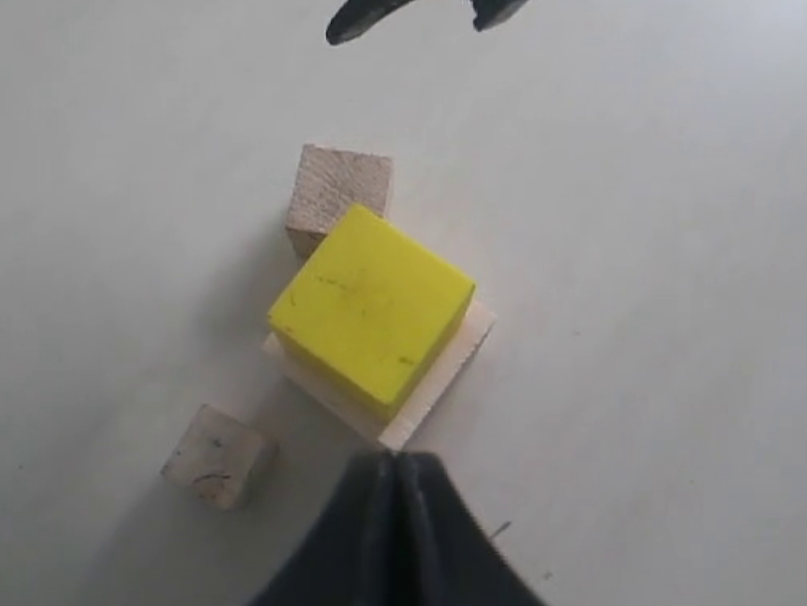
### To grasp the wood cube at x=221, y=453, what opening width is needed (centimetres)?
Best guess: 4.0 centimetres.

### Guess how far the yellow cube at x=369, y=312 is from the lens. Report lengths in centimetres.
It's 30.0 centimetres away.

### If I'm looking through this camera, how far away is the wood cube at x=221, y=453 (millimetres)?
Maybe 387 millimetres.

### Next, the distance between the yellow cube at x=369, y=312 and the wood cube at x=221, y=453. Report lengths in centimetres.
roughly 13.5 centimetres

